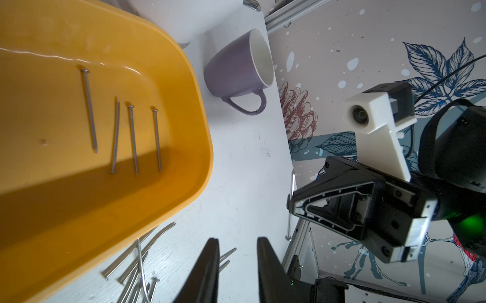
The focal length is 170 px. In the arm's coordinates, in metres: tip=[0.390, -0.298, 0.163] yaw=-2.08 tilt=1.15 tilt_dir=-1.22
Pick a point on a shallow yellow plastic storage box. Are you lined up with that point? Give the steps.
Shallow yellow plastic storage box: pixel (75, 211)
Going straight down, the gripper lands at: (122, 225)
Offset right in the image ≈ -0.039 m
Offset up in the image ≈ 0.014 m
Image right, in the arm's axes = (cos(yaw), sin(yaw)) = (cos(-2.08), sin(-2.08)) = (-0.487, -0.873)
Image up, in the arm's axes = (-sin(yaw), cos(yaw)) = (0.873, -0.487)
Move = offset right × image right + offset up × image up = -0.039 × (-0.487, -0.873) + 0.014 × (0.873, -0.487) = (0.031, 0.027) m
New position = tip + move = (0.390, -0.298) + (0.031, 0.027) = (0.421, -0.271) m
Distance to move = √(0.031² + 0.027²) = 0.041 m
Lined up (within 0.02 m)? 0.041 ≥ 0.02, so no
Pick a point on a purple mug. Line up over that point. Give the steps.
Purple mug: pixel (238, 71)
Going straight down, the gripper lands at: (122, 225)
Offset right in the image ≈ 0.087 m
Offset up in the image ≈ 0.196 m
Image right, in the arm's axes = (cos(yaw), sin(yaw)) = (cos(-2.08), sin(-2.08)) = (-0.487, -0.873)
Image up, in the arm's axes = (-sin(yaw), cos(yaw)) = (0.873, -0.487)
Move = offset right × image right + offset up × image up = 0.087 × (-0.487, -0.873) + 0.196 × (0.873, -0.487) = (0.129, -0.171) m
New position = tip + move = (0.390, -0.298) + (0.129, -0.171) = (0.519, -0.469) m
Distance to move = √(0.129² + (-0.171)²) = 0.214 m
Already lined up (within 0.02 m)? 0.214 ≥ 0.02, so no
